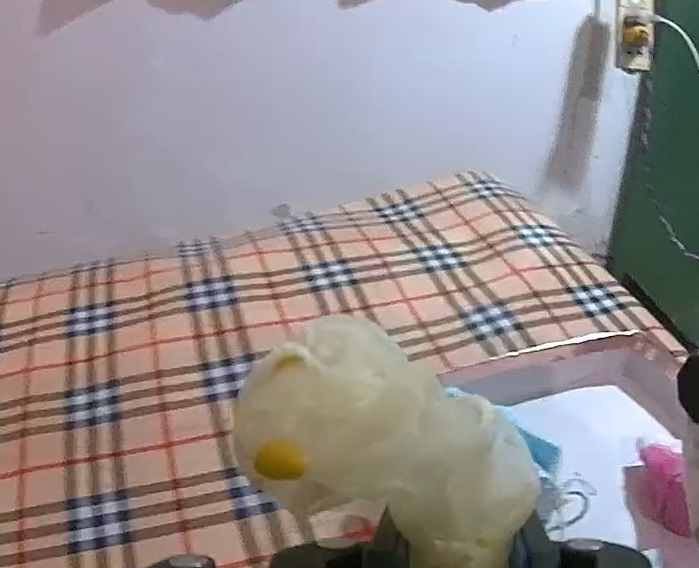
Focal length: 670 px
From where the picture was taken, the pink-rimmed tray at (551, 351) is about 0.432 m away.
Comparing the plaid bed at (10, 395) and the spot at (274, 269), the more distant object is the spot at (274, 269).
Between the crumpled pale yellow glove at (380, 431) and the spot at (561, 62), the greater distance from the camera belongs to the spot at (561, 62).
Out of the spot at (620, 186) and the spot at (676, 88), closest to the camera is the spot at (676, 88).
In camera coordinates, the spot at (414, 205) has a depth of 0.676 m.
